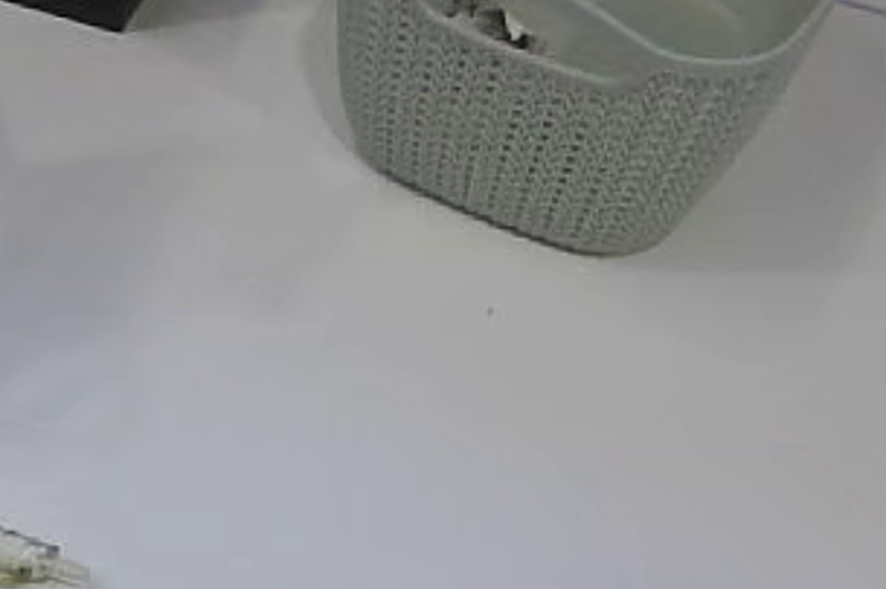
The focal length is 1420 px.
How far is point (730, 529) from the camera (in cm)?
42.9
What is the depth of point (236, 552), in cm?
40.8
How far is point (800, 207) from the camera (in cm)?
52.3
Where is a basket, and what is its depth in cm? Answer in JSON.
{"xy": [573, 33], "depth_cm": 43.9}
